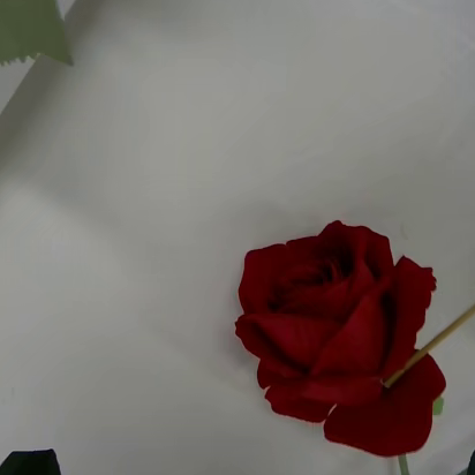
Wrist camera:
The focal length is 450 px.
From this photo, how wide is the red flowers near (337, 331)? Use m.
approx. 0.066 m

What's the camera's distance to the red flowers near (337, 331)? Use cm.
approx. 15.5 cm

